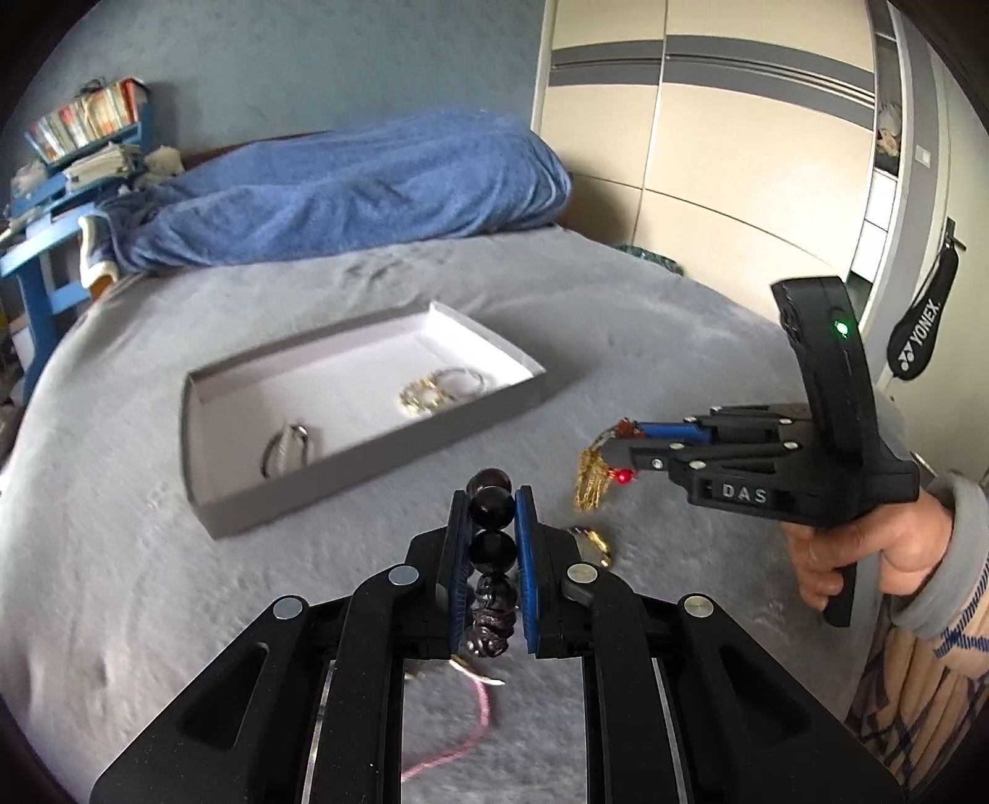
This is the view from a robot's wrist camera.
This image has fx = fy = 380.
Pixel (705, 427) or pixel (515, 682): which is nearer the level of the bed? Pixel (515, 682)
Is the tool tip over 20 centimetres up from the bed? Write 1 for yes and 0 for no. 0
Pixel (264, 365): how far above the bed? 1.6 centimetres
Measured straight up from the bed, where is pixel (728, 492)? 9.7 centimetres
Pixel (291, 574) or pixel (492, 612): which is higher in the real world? Pixel (492, 612)
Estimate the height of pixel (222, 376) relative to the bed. 2.0 centimetres
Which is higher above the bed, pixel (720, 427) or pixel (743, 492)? Pixel (743, 492)
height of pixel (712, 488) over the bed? 9.3 centimetres
